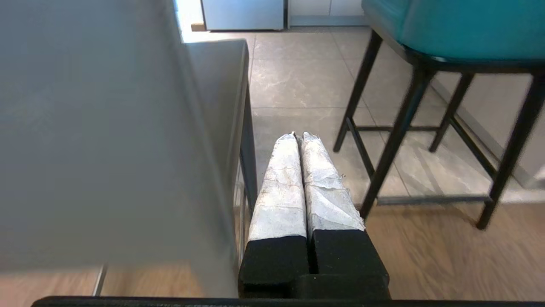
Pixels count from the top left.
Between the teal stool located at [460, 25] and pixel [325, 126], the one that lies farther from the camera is pixel [325, 126].
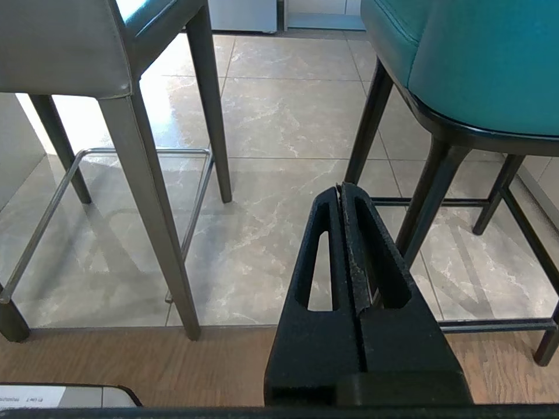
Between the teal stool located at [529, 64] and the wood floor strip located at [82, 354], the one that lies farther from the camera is the wood floor strip.
